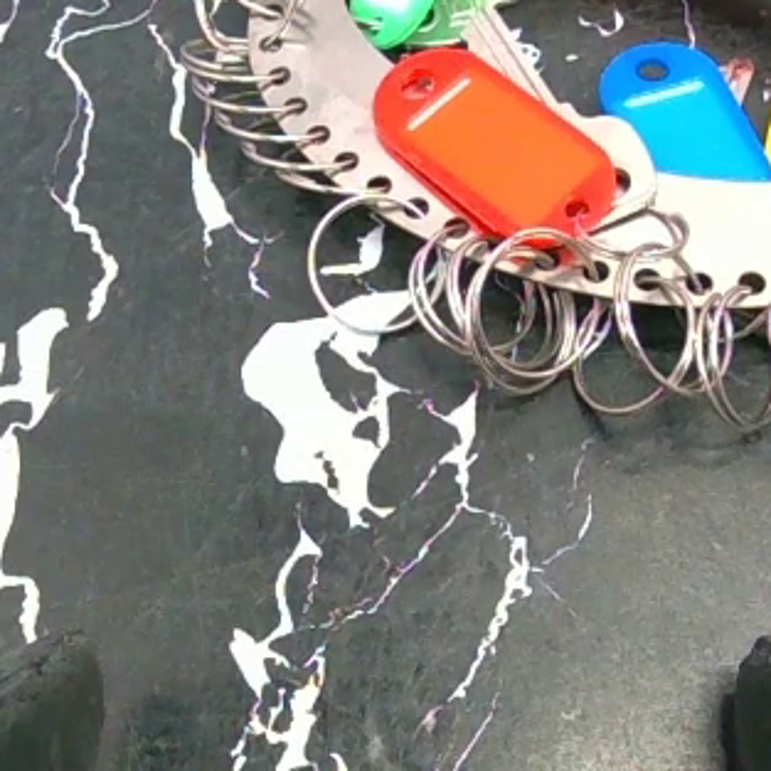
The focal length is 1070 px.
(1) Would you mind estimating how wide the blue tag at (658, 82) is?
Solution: Approx. 0.018 metres.
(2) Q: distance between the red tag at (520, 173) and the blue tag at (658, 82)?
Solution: Approx. 0.036 metres.
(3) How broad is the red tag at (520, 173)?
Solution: Approx. 0.023 metres.
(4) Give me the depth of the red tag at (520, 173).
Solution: Approx. 0.172 metres.
